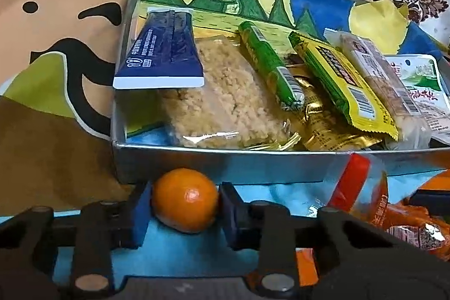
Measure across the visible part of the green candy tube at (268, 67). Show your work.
True size ≈ 1.9 cm
Opposite edges: (259, 74), (281, 59)
Apparent size = sqrt((281 - 259)^2 + (74 - 59)^2) = 27 px
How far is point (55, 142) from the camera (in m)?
0.166
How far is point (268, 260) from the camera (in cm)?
6.9
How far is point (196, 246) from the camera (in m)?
0.143
